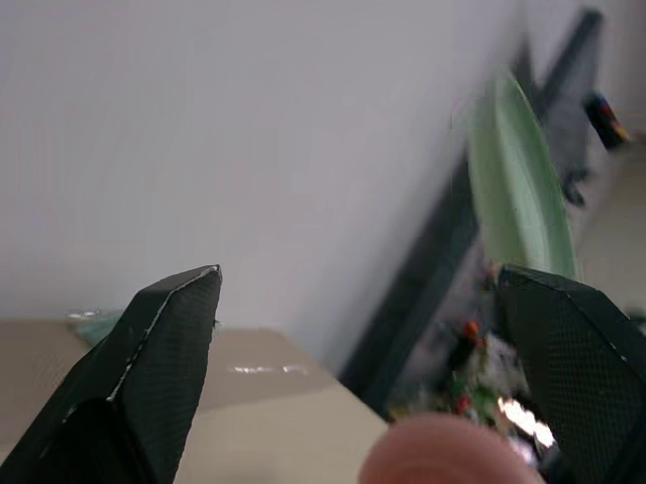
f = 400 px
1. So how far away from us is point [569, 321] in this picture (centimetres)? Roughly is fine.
I'd estimate 7 cm.
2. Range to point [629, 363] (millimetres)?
59 mm from the camera.
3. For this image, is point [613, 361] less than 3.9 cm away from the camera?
No.
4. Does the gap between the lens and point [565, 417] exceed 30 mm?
Yes.
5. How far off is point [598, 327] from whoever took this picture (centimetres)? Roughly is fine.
Somewhere near 7 cm.
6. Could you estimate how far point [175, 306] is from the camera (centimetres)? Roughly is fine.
About 7 cm from the camera.
